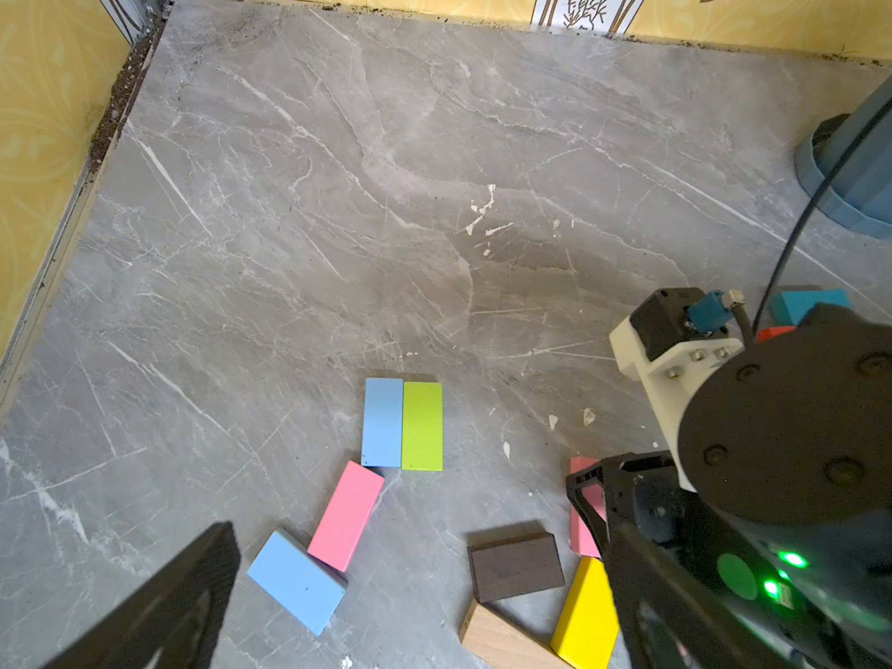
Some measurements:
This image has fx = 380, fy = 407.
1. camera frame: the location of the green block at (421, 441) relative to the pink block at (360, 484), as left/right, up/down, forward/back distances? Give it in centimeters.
right 4.2 centimetres, up 2.5 centimetres, forward 1.2 centimetres
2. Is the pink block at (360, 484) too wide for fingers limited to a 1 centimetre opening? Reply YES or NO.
YES
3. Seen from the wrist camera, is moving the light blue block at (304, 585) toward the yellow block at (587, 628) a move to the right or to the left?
right
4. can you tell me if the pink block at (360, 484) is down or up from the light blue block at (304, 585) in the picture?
up
